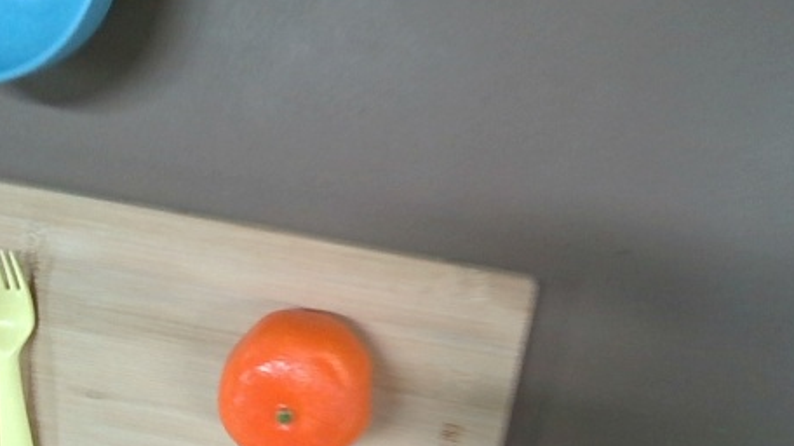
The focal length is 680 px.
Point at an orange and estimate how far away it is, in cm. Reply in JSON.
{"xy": [295, 389], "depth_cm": 30.3}
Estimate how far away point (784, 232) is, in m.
0.34
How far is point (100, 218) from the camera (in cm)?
34.6
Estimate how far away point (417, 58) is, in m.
0.33
